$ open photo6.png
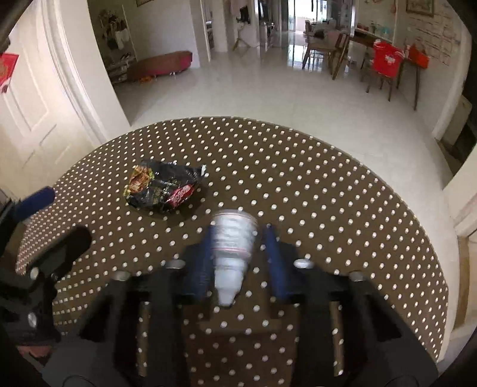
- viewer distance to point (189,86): 2.048 m
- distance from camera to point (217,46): 3.086 m
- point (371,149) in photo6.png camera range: 1.190 m
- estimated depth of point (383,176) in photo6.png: 1.027 m
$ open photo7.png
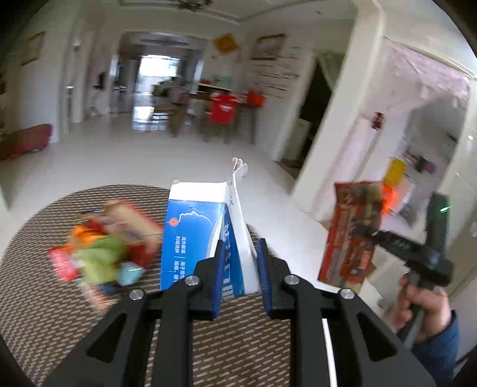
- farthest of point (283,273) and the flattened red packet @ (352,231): the flattened red packet @ (352,231)
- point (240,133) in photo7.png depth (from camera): 3.791 m
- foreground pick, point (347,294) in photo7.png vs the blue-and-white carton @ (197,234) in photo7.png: point (347,294) in photo7.png
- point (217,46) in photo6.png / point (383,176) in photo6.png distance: 3.850 m
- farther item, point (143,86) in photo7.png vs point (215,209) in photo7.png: point (143,86) in photo7.png
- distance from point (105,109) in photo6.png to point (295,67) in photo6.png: 2.596 m
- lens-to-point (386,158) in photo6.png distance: 1.125 m
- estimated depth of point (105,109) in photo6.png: 1.198 m
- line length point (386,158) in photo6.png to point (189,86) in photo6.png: 2.293 m
